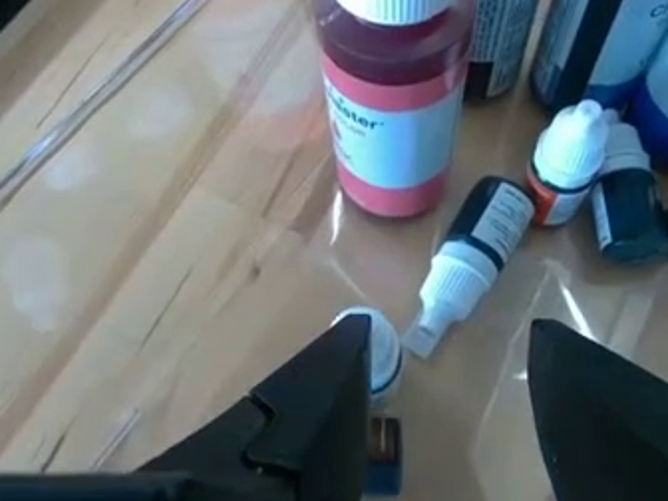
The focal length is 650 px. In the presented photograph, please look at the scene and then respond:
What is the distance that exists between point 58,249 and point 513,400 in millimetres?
144

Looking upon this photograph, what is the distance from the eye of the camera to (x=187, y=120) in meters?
0.22

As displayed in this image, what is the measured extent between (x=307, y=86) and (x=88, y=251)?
89 millimetres

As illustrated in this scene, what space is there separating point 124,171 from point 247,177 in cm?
4.0

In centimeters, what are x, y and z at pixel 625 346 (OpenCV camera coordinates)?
(8.5, 2.8, 18.1)

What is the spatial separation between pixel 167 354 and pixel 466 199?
97 millimetres

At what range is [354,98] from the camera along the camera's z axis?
14.4cm

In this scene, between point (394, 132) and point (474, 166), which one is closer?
point (394, 132)

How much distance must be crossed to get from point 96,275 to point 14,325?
0.086 ft

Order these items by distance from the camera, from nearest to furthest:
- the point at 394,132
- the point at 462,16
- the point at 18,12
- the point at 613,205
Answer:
the point at 462,16 < the point at 394,132 < the point at 613,205 < the point at 18,12

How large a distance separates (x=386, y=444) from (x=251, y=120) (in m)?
0.12

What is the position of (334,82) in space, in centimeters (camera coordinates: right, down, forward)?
(0.0, -3.8, 14.6)

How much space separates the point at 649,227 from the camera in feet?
0.57

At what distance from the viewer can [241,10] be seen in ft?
0.79

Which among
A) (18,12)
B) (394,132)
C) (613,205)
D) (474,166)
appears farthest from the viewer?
(18,12)

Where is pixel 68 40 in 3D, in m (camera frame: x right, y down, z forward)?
(-0.094, -0.075, 0.240)

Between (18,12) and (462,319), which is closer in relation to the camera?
(462,319)

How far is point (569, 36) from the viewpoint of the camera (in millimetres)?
172

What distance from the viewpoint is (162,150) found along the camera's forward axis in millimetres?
219

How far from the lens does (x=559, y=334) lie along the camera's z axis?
9.5 centimetres

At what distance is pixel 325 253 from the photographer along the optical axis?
0.20 metres

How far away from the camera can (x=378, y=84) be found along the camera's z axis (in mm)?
135

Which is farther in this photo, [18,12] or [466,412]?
[18,12]
